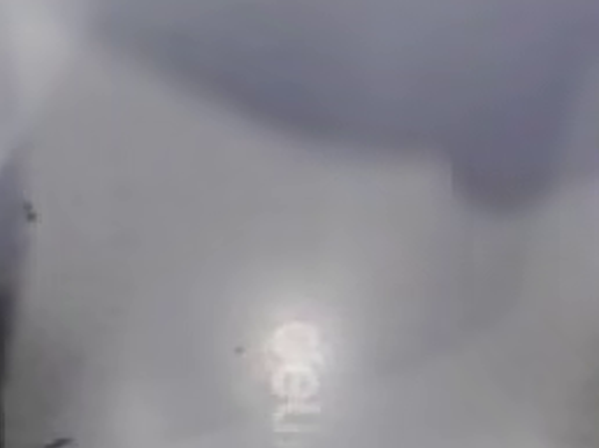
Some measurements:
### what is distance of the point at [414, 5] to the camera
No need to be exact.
Roughly 10 centimetres.

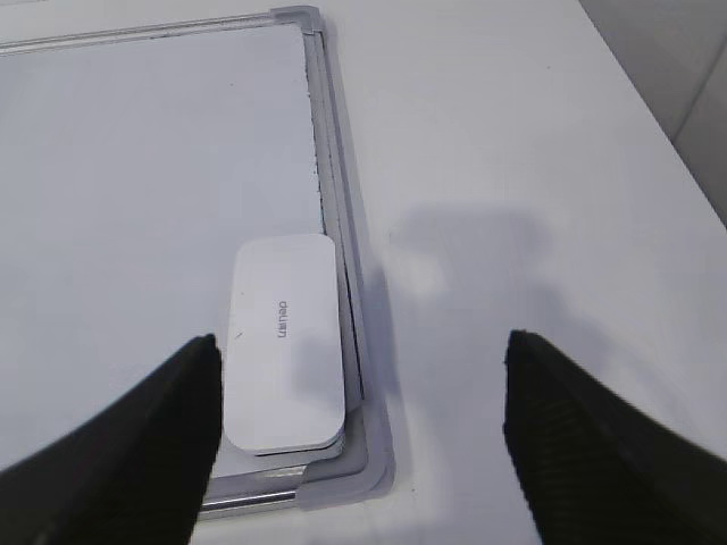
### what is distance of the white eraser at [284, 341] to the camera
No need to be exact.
Roughly 30 centimetres.

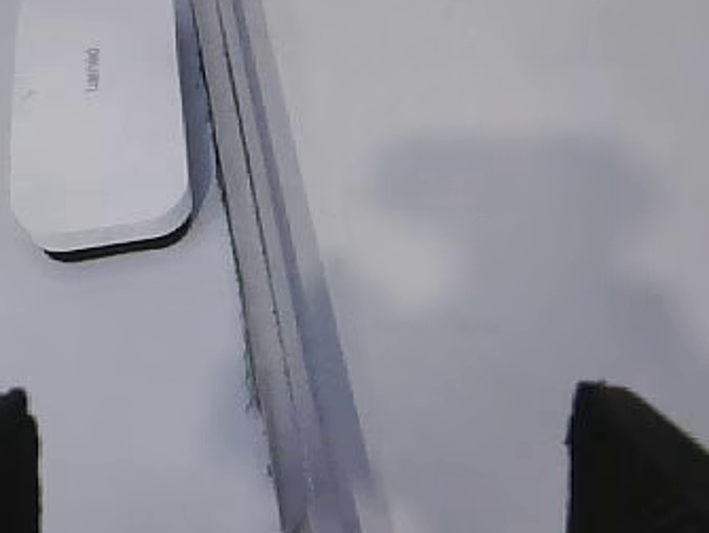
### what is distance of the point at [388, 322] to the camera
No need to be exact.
Roughly 35 centimetres.

